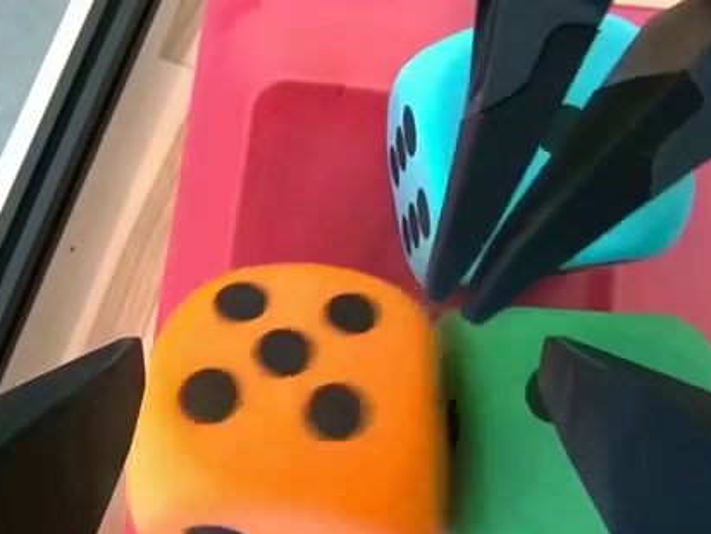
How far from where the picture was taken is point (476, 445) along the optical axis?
16.2 cm

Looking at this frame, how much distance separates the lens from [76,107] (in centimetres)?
23.3

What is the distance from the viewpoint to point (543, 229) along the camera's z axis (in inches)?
3.87

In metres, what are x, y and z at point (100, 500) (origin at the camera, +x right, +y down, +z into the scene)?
(-0.041, 0.037, 0.085)

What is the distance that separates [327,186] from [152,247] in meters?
0.083

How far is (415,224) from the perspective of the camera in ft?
0.634

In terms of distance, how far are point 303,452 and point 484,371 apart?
0.203 feet

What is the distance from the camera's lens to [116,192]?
0.244 meters

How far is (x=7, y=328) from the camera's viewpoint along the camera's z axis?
22.5 centimetres

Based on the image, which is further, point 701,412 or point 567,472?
point 567,472

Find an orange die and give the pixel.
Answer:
[291,383]

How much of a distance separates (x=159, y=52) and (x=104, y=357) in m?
0.206

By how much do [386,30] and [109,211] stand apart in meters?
0.145

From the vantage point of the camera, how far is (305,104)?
0.253 meters

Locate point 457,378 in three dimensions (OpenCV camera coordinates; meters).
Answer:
(0.029, 0.033, 0.168)

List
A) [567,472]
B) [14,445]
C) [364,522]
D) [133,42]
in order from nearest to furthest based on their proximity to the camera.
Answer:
[14,445] → [364,522] → [567,472] → [133,42]

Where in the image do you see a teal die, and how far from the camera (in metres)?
(653, 226), 0.173 metres

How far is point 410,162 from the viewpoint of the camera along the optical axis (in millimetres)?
187

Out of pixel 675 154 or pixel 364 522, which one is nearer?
pixel 675 154
